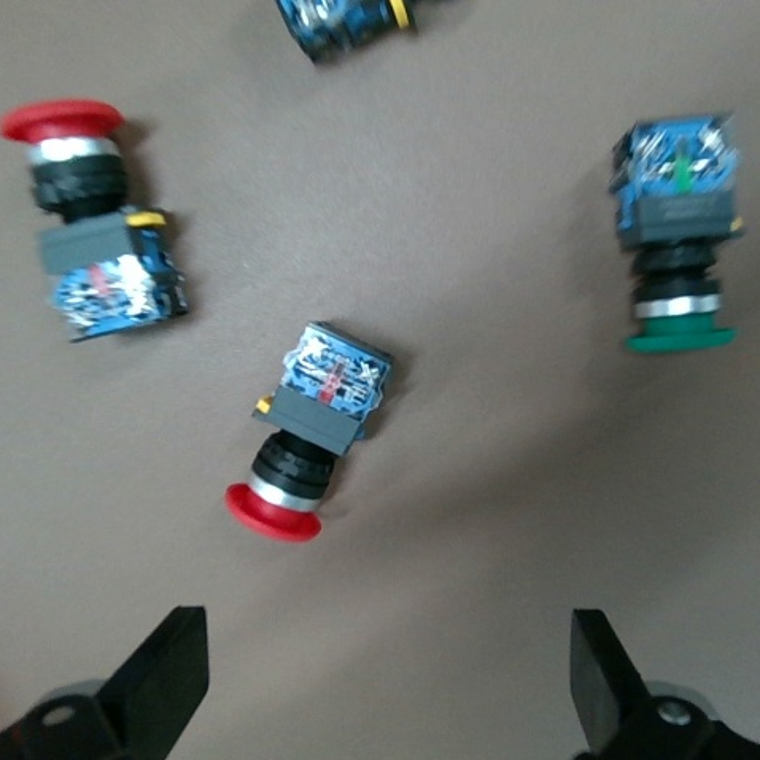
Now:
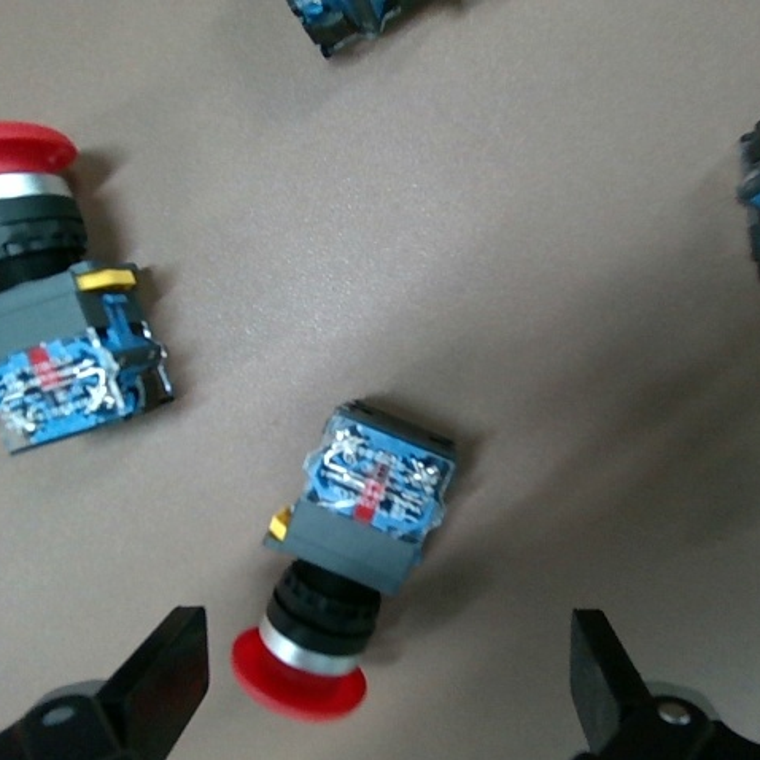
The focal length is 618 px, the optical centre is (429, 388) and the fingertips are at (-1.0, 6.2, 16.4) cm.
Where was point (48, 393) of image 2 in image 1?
[101, 299]
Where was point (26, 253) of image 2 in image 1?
[89, 197]
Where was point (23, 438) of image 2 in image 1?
[81, 330]
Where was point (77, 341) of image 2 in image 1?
[122, 263]
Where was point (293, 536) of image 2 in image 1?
[274, 411]
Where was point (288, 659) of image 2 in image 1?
[268, 497]
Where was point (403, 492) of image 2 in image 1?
[353, 383]
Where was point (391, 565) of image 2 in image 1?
[343, 434]
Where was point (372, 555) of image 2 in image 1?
[330, 427]
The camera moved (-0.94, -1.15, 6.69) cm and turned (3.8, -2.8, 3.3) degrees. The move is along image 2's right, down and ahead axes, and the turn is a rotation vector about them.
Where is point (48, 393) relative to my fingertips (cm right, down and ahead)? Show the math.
Same point in image 1: (101, 299)
Lens distortion: small
With the camera's turn undone = (101, 299) rotated by (-3.8, 2.8, -3.3) degrees = (137, 360)
Disparity in x = 137 − 48 = 89 px
Pixels from centre = 137 − 429 = -292 px
Depth = (focal length × move right − pixels from centre × move ahead) ÷ disparity = (618 × (-0.94) − (-292) × 6.69) ÷ 89 = (-580.92 − (-1953.48)) ÷ 89 = 1372.56 ÷ 89 = 15.4 cm
Right of the camera = (x − centre x) × depth ÷ focal length = (48 − 429) × 15.4 ÷ 618 = -9.5 cm
Down from the camera = (y − centre y) × depth ÷ focal length = (393 − 388) × 15.4 ÷ 618 = 0.1 cm
From the fingertips = (right, down, depth) − fingertips = (-9.5, 0.1, 15.4) − (-1.0, 6.2, 16.4) = (-8.5, -6.1, -1.0) cm
Between the fingers? no
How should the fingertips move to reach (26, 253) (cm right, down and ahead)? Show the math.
Same point in image 1: (89, 197)
Lens distortion: small
With the camera's turn undone = (89, 197) rotated by (-3.8, 2.8, -3.3) degrees = (124, 263)
Disparity in x = 124 − 26 = 98 px
Pixels from centre = 124 − 429 = -305 px
Depth = (focal length × move right − pixels from centre × move ahead) ÷ disparity = (618 × (-0.94) − (-305) × 6.69) ÷ 98 = (-580.92 − (-2040.45)) ÷ 98 = 1459.53 ÷ 98 = 14.9 cm
Right of the camera = (x − centre x) × depth ÷ focal length = (26 − 429) × 14.9 ÷ 618 = -9.7 cm
Down from the camera = (y − centre y) × depth ÷ focal length = (253 − 388) × 14.9 ÷ 618 = -3.3 cm
From the fingertips = (right, down, depth) − fingertips = (-9.7, -3.3, 14.9) − (-1.0, 6.2, 16.4) = (-8.7, -9.5, -1.5) cm
Between the fingers? no
